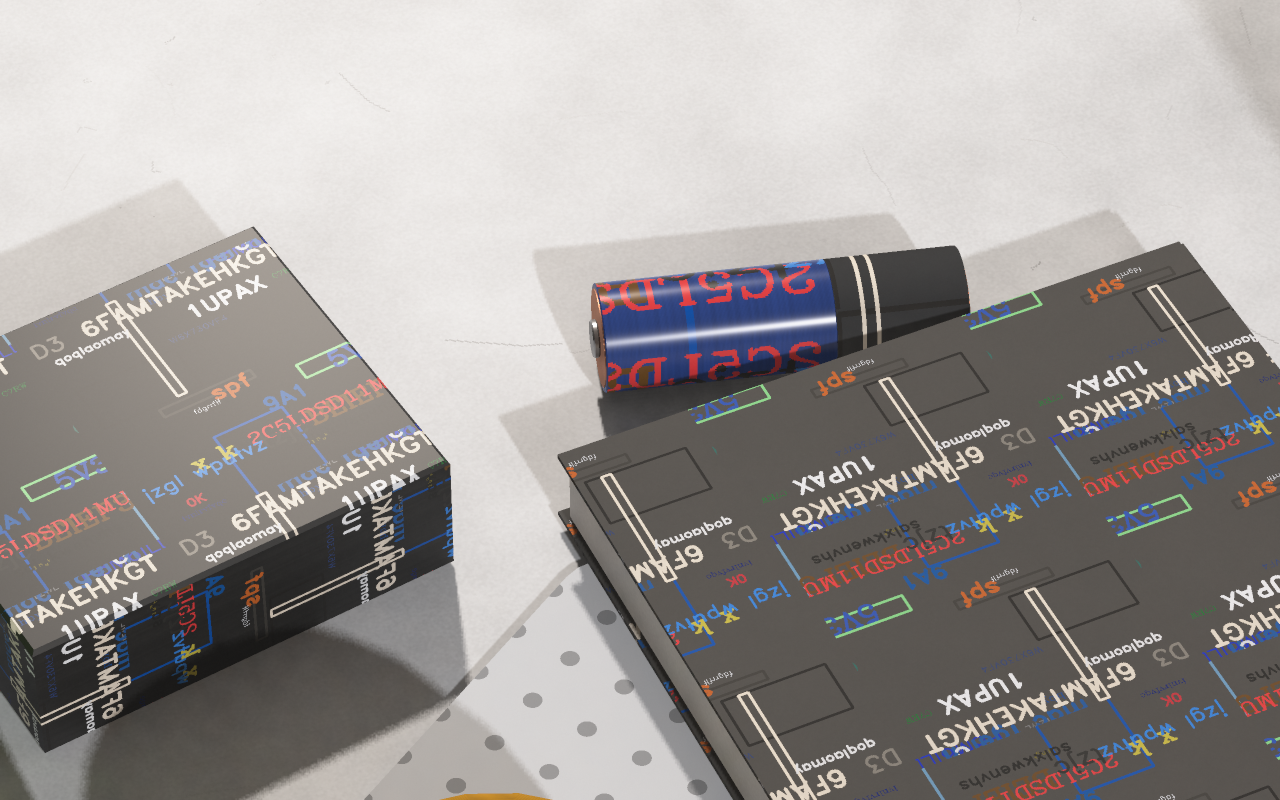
Tell me how far it is between the battery at pixel (767, 316) and point (711, 518). Use cm. No need to be exact. Answer in JSON.
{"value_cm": 5}
How far is point (1239, 665) from me, looking through this camera? Use cm. No need to be exact. Answer in JSON.
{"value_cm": 87}
So how far away from us is the battery at pixel (767, 316) in this picture? Use cm. No need to be exact. Answer in JSON.
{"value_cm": 93}
